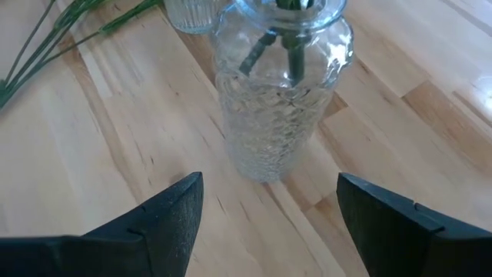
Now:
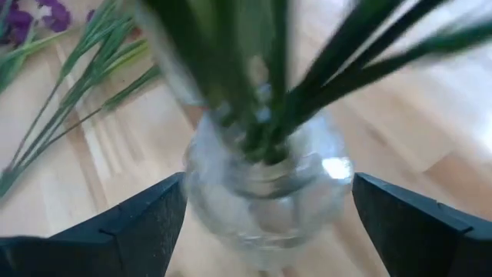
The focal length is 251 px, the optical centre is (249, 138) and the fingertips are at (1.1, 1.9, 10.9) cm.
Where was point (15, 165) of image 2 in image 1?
[12, 80]
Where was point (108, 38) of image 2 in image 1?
out of view
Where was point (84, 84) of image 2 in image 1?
[79, 6]
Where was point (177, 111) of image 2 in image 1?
[178, 39]
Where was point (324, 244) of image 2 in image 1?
[316, 153]
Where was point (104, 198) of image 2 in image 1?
[106, 113]
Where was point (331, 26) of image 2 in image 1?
out of view
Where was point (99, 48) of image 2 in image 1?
out of view
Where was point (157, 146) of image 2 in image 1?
[157, 69]
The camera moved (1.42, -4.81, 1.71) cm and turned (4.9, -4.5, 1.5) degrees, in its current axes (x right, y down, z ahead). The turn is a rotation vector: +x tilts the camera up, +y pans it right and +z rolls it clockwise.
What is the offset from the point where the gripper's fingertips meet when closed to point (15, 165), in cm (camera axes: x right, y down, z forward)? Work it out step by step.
Same point in image 1: (12, 80)
Lens distortion: small
Corrected for the turn = (12, 80) rotated by (-4.9, 4.5, -1.5) degrees = (49, 111)
Disparity in y = 111 - 165 = -54 px
Pixels from centre = 111 - 138 = -27 px
Depth = (focal length * move down - pixels from centre * move ahead) / disparity = (251 * (-4.81) - (-27) * 1.71) / (-54) = (-1207.31 - (-46.17)) / (-54) = -1161.14 / (-54) = 21.5 cm
Right of the camera: about -20.3 cm
Down from the camera: about 2.3 cm
From the fingertips = (right, down, depth) - fingertips = (-20.3, 2.3, 21.5) - (1.1, 1.9, 10.9) = (-21.4, 0.4, 10.6) cm
Is that point where the fingertips would close? no
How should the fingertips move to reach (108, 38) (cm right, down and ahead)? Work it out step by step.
Same point in image 1: out of view, so can't triangulate
Estimated depth: about 26.2 cm
Right of the camera: about -14.9 cm
Down from the camera: about -10.6 cm
From the fingertips = (right, down, depth) - fingertips = (-14.9, -10.6, 26.2) - (1.1, 1.9, 10.9) = (-16.0, -12.5, 15.3) cm
Is that point where the fingertips would close? no
